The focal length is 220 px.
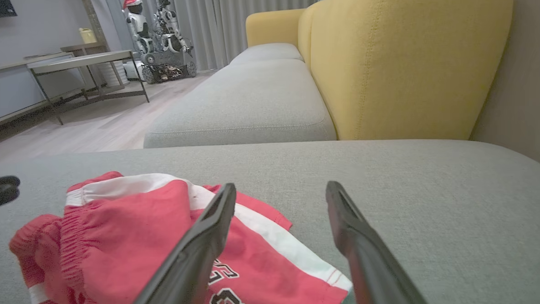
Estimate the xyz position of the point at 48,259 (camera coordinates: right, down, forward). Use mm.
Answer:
(-166, 80, 160)

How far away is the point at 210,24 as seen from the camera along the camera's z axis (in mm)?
3437

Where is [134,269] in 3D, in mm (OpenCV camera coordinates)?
(-89, 77, 142)

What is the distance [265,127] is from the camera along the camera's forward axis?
60.9 centimetres

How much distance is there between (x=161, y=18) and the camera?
3.052m

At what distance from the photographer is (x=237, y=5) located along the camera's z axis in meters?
3.315

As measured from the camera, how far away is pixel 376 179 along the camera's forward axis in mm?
292

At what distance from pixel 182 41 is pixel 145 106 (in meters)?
1.457

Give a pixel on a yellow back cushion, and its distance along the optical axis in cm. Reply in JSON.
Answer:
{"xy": [409, 57], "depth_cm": 44.9}

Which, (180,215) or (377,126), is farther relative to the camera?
(377,126)

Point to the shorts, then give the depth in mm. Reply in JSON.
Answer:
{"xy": [122, 225], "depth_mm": 160}

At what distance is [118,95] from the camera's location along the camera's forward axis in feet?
7.606

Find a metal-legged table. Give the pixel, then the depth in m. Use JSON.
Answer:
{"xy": [86, 61], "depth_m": 1.834}

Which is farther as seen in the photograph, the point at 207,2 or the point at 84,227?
the point at 207,2

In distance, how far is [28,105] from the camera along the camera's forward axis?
6.381 feet

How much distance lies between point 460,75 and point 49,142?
2.231m

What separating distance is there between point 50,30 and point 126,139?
7.011 feet

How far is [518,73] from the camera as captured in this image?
1.368 feet

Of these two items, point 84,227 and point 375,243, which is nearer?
point 375,243

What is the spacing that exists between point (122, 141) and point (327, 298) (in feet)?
5.451
